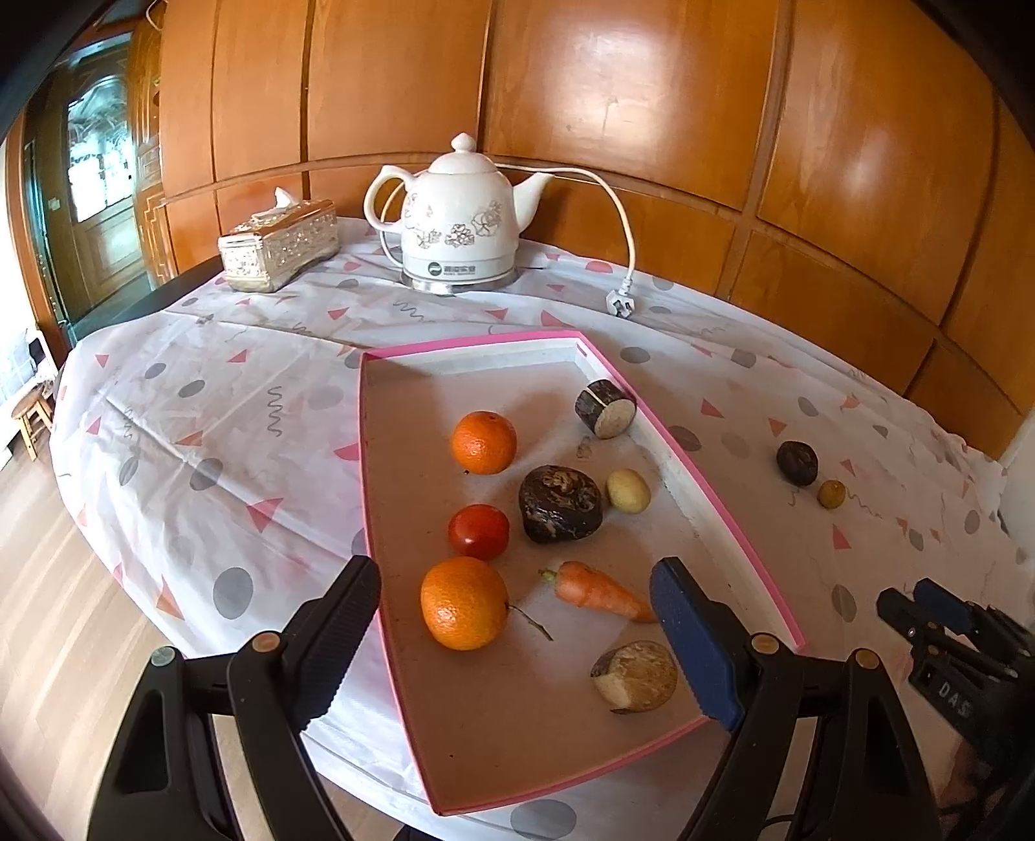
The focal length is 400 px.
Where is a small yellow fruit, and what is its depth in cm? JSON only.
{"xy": [627, 489], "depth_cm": 21.7}
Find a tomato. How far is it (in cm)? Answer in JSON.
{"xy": [479, 530], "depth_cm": 18.8}
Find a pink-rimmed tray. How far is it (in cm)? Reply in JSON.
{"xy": [504, 722], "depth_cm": 14.2}
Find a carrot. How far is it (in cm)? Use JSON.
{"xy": [580, 585], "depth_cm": 17.4}
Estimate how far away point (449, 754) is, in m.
0.13
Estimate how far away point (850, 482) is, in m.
0.28
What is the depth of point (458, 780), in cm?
12.0
